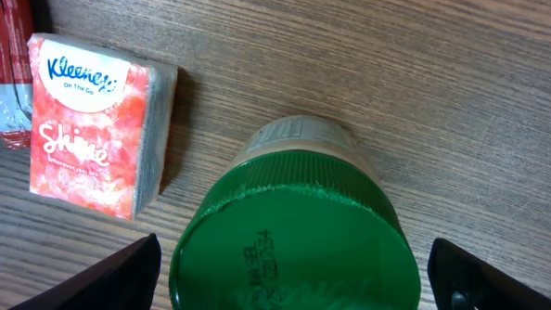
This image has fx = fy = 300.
Is the claw hovering to the right of the small orange Kleenex pack?
yep
Which way across the photo must the green lid be dragged so that it reaches the small orange Kleenex pack? Answer right or left.
left
To drag the small orange Kleenex pack across to the green lid, does it go up or down in the image?
down
Measured from the camera, is the small orange Kleenex pack closer or farther than the green lid?
farther
